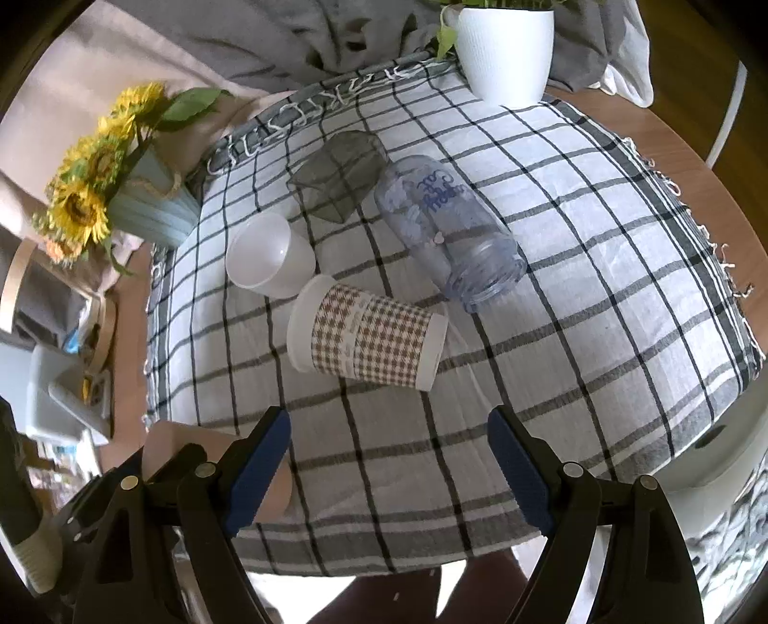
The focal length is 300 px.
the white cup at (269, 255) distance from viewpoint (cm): 21.5
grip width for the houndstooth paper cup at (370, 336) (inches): 2.2
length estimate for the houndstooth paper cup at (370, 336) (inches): 3.7
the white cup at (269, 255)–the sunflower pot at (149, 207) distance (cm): 27.8
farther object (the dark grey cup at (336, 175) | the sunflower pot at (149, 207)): sunflower pot
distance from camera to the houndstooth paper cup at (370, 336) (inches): 6.7
